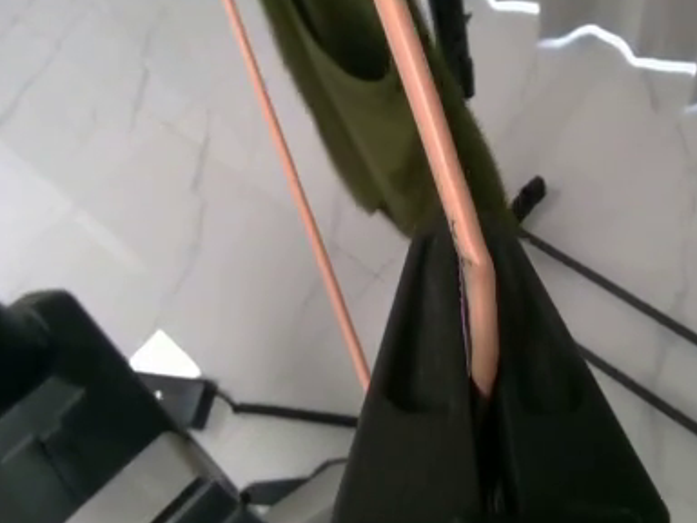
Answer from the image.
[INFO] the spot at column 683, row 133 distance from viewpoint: 123.0 centimetres.
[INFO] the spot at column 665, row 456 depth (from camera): 96.2 centimetres.
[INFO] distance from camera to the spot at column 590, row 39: 142.4 centimetres.
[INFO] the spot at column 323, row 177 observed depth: 147.7 centimetres.
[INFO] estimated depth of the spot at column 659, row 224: 115.4 centimetres.
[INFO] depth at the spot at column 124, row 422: 51.0 centimetres.
